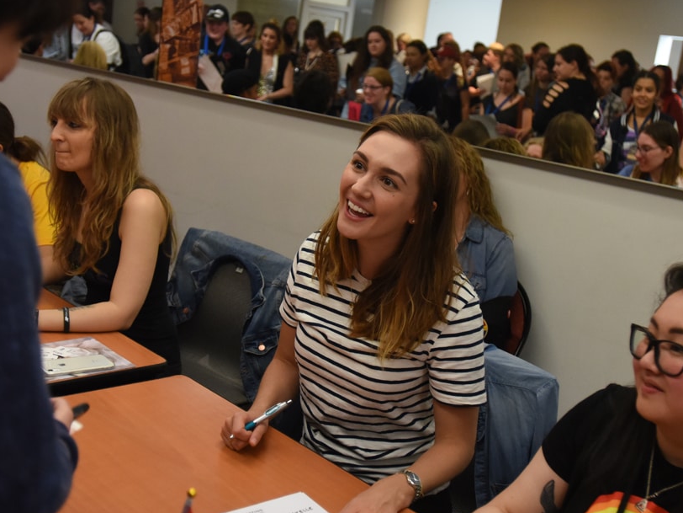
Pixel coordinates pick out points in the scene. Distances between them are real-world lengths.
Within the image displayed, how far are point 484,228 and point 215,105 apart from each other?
1.90m

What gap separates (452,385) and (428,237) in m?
0.32

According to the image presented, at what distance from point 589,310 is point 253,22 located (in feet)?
9.36

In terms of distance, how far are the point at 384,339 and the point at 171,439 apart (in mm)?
481

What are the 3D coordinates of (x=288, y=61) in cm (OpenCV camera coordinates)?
(-29, -108, 465)

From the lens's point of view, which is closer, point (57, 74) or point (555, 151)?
point (555, 151)

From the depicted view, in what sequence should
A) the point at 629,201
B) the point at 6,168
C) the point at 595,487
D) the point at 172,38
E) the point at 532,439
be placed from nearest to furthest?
the point at 6,168, the point at 595,487, the point at 532,439, the point at 629,201, the point at 172,38

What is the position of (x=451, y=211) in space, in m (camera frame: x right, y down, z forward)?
(0.24, -0.10, 1.85)

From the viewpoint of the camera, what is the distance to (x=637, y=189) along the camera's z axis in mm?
2830

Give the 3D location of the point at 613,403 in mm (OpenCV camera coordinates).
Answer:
(485, 261, 1481)

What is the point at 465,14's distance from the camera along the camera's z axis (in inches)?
194

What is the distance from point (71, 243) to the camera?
8.35ft

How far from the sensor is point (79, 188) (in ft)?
8.49

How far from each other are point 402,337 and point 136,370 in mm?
694

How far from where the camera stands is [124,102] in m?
2.53

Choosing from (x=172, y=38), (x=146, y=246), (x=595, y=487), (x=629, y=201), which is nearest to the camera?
(x=595, y=487)

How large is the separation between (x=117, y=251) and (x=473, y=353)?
1.20 metres

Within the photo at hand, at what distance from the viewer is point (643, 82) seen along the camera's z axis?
3461 mm

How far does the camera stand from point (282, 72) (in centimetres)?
449

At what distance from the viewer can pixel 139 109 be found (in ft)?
15.9

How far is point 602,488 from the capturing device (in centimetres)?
139

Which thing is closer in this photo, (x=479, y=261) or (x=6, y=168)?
(x=6, y=168)

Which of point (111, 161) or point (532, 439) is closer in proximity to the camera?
point (532, 439)
